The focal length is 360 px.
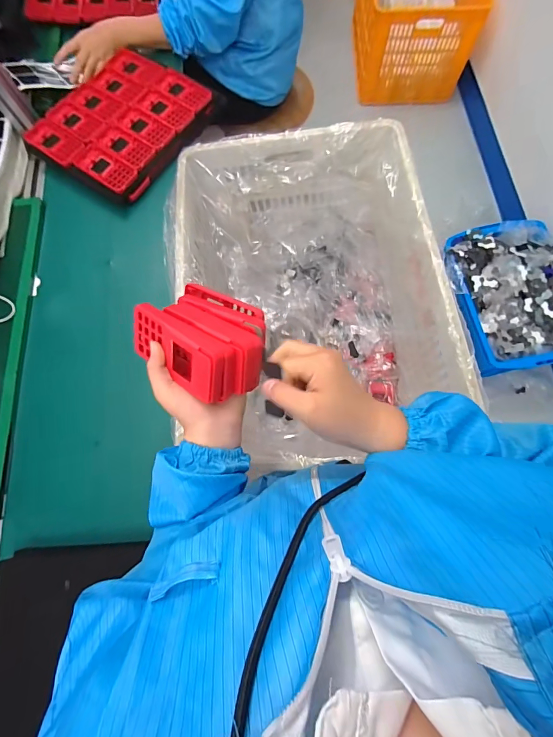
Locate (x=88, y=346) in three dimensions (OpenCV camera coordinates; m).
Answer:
(-0.363, -0.046, 0.690)

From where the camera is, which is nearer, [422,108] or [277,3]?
[277,3]

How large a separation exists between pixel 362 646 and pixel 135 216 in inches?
30.80

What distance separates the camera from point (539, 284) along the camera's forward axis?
1.137 m

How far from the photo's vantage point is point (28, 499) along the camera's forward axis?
605 mm

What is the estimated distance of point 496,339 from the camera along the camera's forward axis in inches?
45.36

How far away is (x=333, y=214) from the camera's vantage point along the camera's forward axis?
0.856 m

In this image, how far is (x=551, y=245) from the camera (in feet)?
3.849

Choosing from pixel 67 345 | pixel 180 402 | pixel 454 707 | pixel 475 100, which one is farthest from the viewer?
pixel 475 100

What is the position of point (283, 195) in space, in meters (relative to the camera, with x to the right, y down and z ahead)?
(0.018, -0.436, 0.856)

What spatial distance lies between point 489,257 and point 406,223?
713 millimetres

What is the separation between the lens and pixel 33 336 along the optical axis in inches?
25.77

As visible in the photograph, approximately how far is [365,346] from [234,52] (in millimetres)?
839

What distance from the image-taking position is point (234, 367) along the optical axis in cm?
34.2

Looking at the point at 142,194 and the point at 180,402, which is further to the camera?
the point at 142,194

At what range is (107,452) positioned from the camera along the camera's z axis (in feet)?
2.244

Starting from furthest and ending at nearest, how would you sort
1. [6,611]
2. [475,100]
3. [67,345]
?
1. [475,100]
2. [67,345]
3. [6,611]

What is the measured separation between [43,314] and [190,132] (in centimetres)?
82.2

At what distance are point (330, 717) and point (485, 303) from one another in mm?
1278

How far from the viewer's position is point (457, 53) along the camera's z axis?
1.385m

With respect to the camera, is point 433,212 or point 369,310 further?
point 433,212

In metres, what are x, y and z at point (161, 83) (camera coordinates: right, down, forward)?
(-0.250, -0.621, 0.721)

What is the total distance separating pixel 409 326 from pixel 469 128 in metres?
1.397
